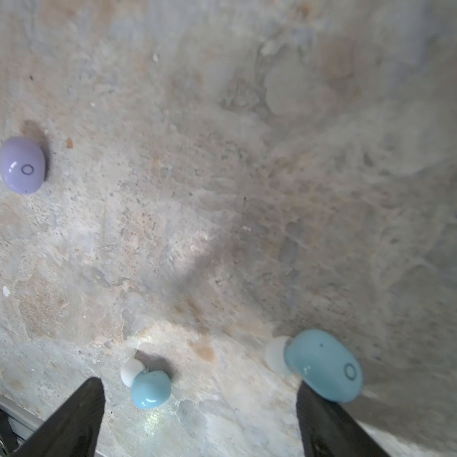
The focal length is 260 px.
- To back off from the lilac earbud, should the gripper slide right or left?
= right
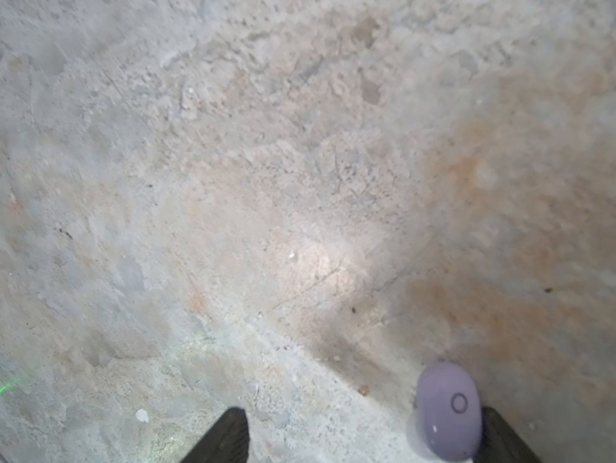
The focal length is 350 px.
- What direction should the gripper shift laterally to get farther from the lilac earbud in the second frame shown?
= left
